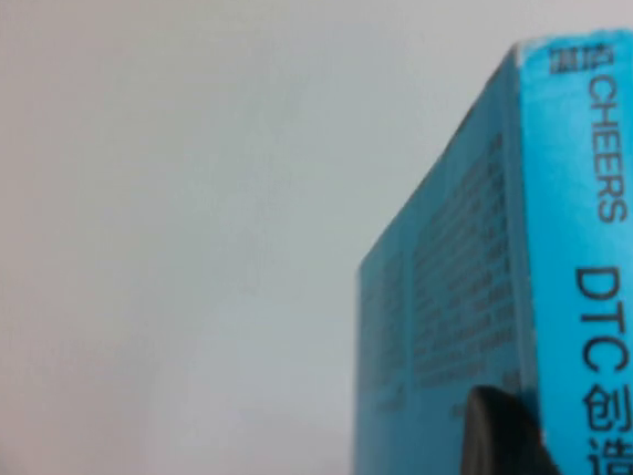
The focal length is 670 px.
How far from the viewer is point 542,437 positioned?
0.096 metres

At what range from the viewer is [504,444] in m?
0.090

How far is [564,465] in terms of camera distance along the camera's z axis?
0.096 m

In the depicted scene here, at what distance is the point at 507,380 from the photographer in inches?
4.49

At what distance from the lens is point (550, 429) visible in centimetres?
9.8
